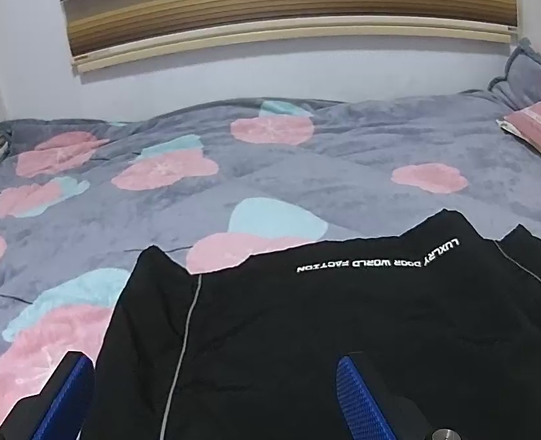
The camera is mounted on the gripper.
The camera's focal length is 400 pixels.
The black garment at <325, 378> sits 28.2 centimetres from the camera.
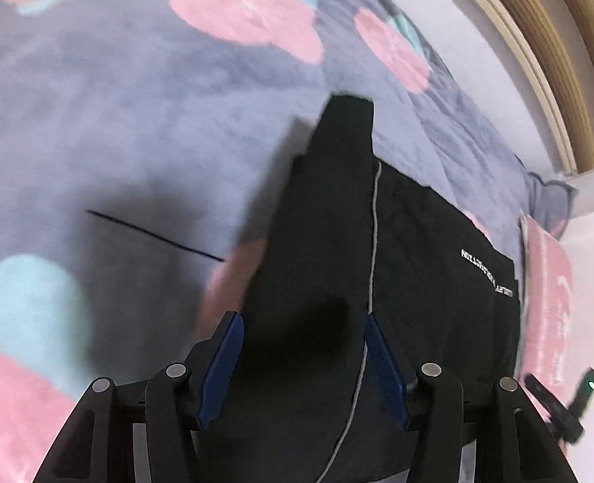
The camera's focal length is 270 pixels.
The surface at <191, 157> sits 19.2 centimetres from the camera.
